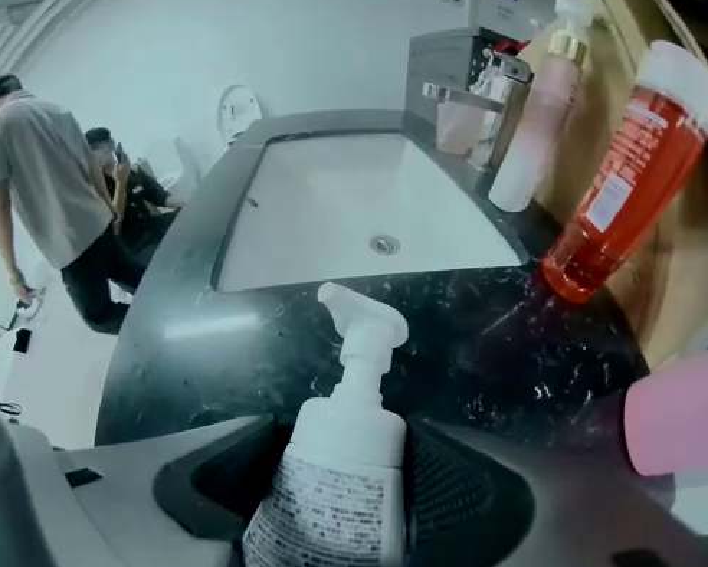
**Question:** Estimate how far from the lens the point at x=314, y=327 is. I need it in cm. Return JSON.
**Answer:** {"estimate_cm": 13.7}

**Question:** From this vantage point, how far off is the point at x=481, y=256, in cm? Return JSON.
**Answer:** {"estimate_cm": 23.3}

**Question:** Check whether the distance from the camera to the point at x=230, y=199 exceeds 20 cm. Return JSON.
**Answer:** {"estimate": true}

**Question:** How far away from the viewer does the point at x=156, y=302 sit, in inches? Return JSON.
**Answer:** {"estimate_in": 5.8}

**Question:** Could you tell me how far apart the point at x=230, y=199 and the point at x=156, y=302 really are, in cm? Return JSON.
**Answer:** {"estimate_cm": 16.3}

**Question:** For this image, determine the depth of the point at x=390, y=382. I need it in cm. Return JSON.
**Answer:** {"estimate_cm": 11.5}

